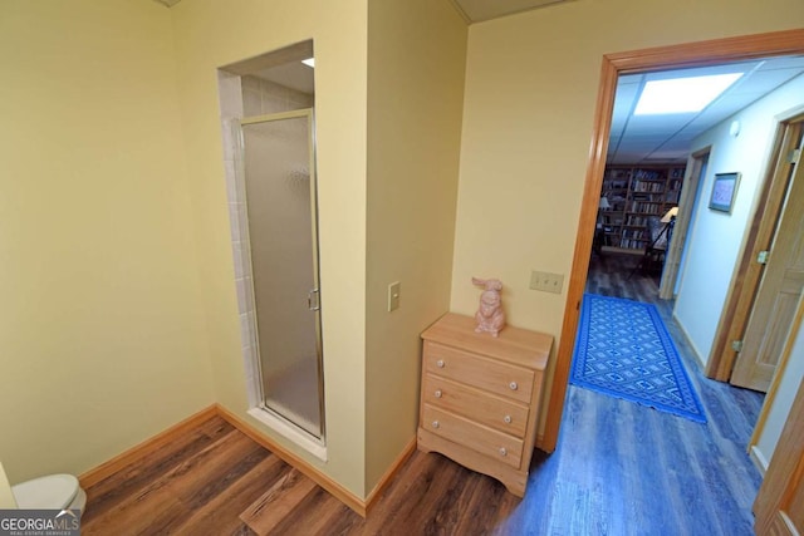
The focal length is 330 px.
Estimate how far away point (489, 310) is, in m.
1.83
